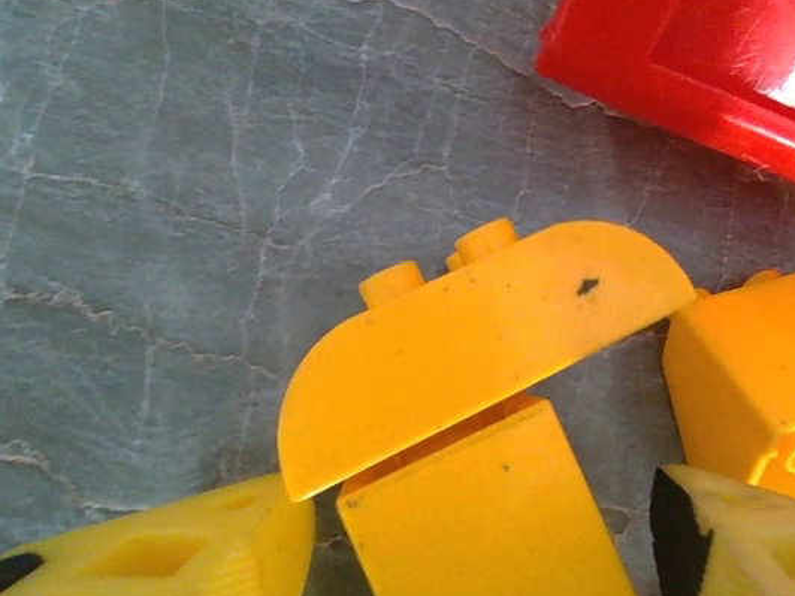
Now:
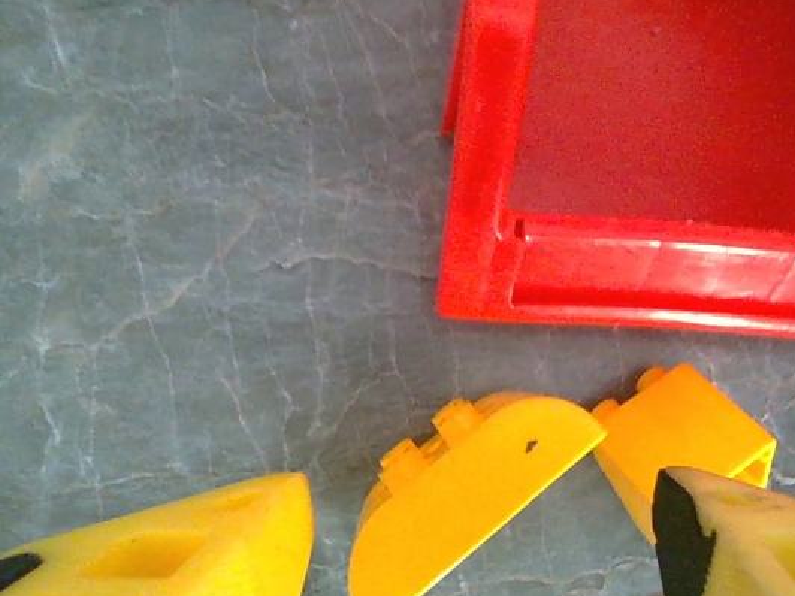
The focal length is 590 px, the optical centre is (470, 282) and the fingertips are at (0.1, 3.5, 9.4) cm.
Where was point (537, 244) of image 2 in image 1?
out of view
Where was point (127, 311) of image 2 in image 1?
out of view
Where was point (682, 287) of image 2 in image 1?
out of view
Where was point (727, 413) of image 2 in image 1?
out of view
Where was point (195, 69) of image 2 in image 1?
out of view
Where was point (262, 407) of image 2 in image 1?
[265, 152]
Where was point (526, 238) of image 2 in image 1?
out of view
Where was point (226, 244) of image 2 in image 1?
out of view
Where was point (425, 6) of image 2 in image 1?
out of view
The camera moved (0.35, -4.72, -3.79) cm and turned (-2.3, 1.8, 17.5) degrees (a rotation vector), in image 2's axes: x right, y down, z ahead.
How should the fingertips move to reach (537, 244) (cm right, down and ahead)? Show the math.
Match in image 1: out of view, so can't triangulate
Depth ≈ 11.7 cm
Right of the camera = (x − centre x) × depth ÷ focal length = (537 − 470) × 11.7 ÷ 590 = 1.3 cm
Down from the camera = (y − centre y) × depth ÷ focal length = (244 − 282) × 11.7 ÷ 590 = -0.8 cm
Offset = (right, down, depth) − fingertips = (1.3, -0.8, 11.7) − (0.1, 3.5, 9.4) = (1.2, -4.3, 2.3) cm
If I closed now, would that point be between the fingertips? no
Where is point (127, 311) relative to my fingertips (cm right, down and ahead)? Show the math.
Match in image 1: out of view, so can't triangulate
Depth ≈ 14.6 cm
Right of the camera = (x − centre x) × depth ÷ focal length = (127 − 470) × 14.6 ÷ 590 = -8.5 cm
Down from the camera = (y − centre y) × depth ÷ focal length = (311 − 282) × 14.6 ÷ 590 = 0.7 cm
Offset = (right, down, depth) − fingertips = (-8.5, 0.7, 14.6) − (0.1, 3.5, 9.4) = (-8.6, -2.8, 5.2) cm
If I closed now, would that point be between the fingertips? no
